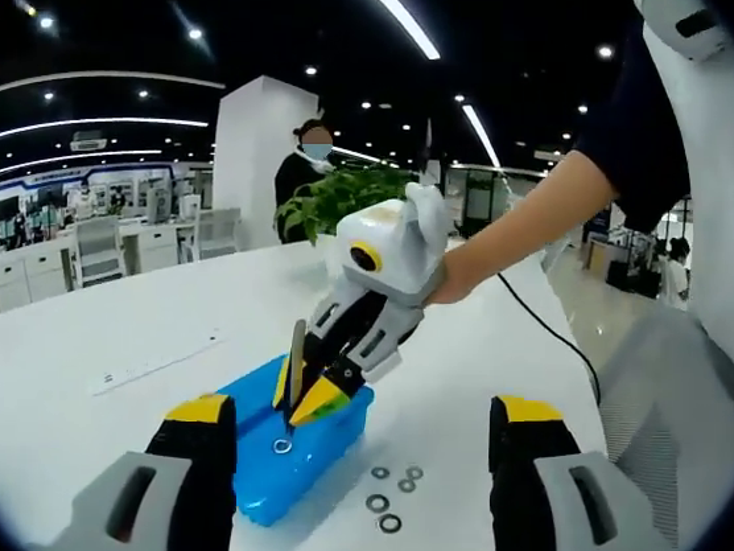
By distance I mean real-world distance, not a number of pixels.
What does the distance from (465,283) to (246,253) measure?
1.032m

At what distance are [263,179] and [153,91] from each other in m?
2.511

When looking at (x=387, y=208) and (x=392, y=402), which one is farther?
(x=392, y=402)

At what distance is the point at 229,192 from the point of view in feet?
9.994

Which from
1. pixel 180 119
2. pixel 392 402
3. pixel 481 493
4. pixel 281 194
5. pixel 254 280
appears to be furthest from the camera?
pixel 180 119

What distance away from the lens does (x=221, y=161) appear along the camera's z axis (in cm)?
308.5

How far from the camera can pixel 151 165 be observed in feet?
13.682

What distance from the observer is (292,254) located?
1.094m

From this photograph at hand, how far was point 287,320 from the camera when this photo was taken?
50.9 cm

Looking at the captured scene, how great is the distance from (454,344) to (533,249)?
0.847 feet

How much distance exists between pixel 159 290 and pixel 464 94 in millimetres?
4317

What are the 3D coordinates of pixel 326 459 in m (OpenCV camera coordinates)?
(-0.033, 0.155, 0.197)

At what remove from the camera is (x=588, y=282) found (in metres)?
3.918

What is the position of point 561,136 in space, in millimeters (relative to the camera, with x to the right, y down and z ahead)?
(3637, -2560, 3764)

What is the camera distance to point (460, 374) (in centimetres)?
36.3

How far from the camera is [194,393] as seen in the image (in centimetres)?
27.5

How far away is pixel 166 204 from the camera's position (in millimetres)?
2547

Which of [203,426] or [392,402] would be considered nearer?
[203,426]

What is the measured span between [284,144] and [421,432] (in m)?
3.523

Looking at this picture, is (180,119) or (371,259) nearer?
(371,259)

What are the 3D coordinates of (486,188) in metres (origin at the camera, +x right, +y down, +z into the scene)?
(2.491, -1.805, 5.229)

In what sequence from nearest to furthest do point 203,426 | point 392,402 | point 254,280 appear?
point 203,426 → point 392,402 → point 254,280

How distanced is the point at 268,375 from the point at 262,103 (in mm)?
3406
